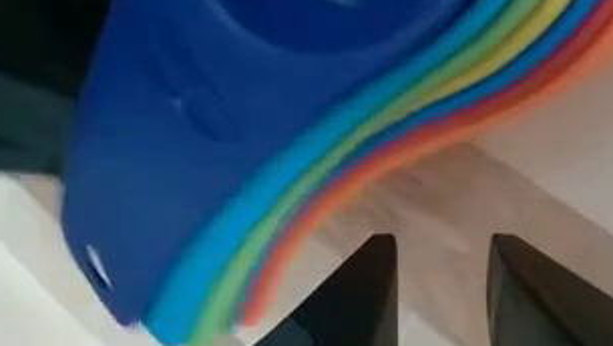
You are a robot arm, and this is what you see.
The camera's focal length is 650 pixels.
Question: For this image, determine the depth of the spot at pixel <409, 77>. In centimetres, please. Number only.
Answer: 8.9

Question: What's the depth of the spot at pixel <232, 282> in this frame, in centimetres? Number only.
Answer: 11.3

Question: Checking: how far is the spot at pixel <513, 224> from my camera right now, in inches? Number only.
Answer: 5.8

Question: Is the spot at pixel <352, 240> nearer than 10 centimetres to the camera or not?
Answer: no

